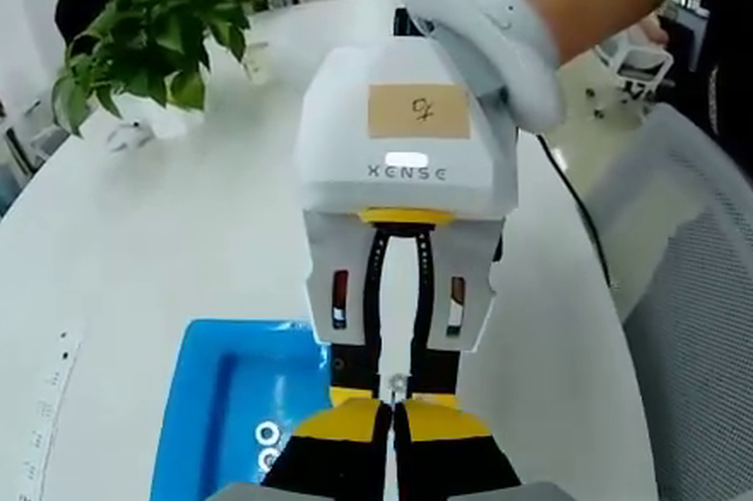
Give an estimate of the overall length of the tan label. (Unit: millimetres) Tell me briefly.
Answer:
Around 25 mm, longest side.
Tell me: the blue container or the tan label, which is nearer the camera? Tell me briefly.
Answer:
The tan label is the nearer one.
